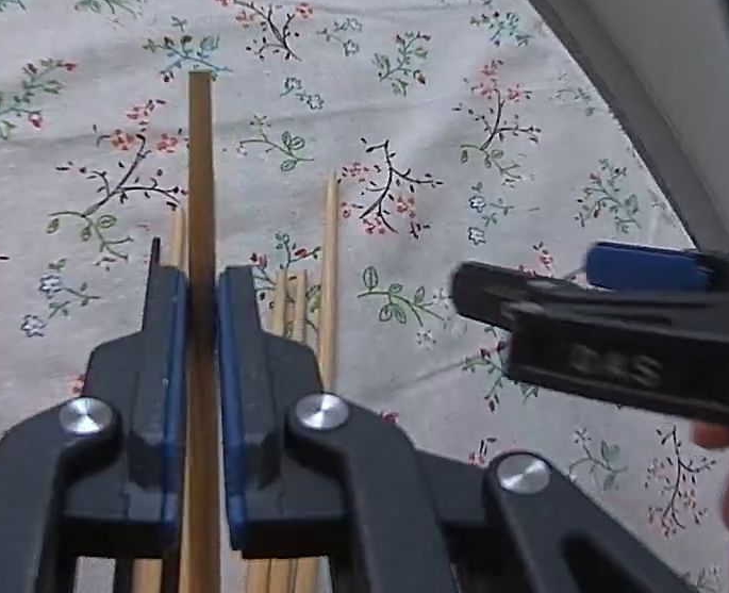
Distance (the surface at (249, 145), the surface at (628, 39)): 28 inches
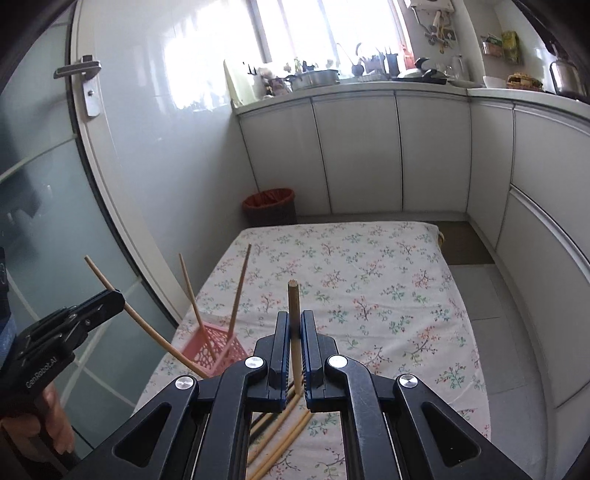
Distance (the surface at (374, 152), the surface at (441, 131)): 15 inches
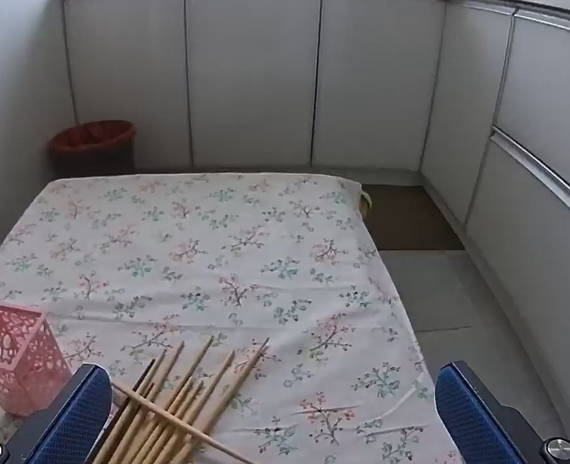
Distance (the surface at (66, 156), the surface at (29, 302)): 25 inches
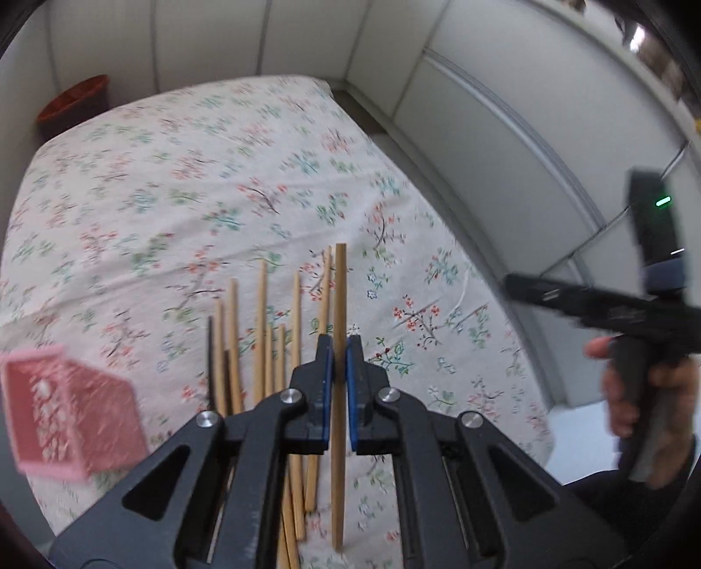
Distance (the surface at (507, 83), the surface at (404, 235)): 23 inches
